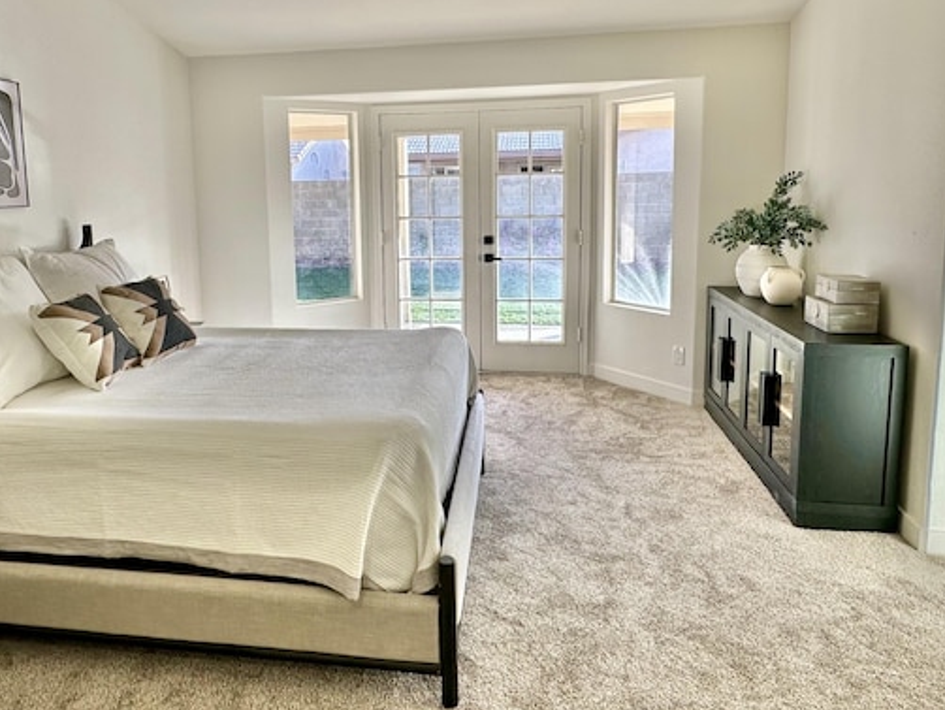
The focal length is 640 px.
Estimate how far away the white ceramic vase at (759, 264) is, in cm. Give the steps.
Opposite edges: (777, 253), (743, 294)
Physical size ~ 28.6 cm
Size in pixels = sqrt((777 - 743)**2 + (294 - 253)**2) = 53 px
Distance from the camera = focal length * physical size / size in pixels = 640 * 28.6 / 53 = 345.4 cm
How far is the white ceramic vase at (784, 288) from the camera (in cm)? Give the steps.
Opposite edges: (759, 285), (803, 285)
Physical size ~ 22.5 cm
Size in pixels = 803 - 759 = 44 px
Distance from the camera = focal length * physical size / size in pixels = 640 * 22.5 / 44 = 327.3 cm
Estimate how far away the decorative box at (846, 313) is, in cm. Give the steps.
Opposite edges: (803, 312), (878, 322)
Physical size ~ 31.6 cm
Size in pixels = sqrt((878 - 803)**2 + (322 - 312)**2) = 76 px
Distance from the camera = focal length * physical size / size in pixels = 640 * 31.6 / 76 = 266.1 cm
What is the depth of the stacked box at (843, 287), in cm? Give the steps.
Opposite edges: (814, 288), (880, 291)
Physical size ~ 27.9 cm
Size in pixels = sqrt((880 - 814)**2 + (291 - 288)**2) = 66 px
Distance from the camera = focal length * physical size / size in pixels = 640 * 27.9 / 66 = 270.5 cm
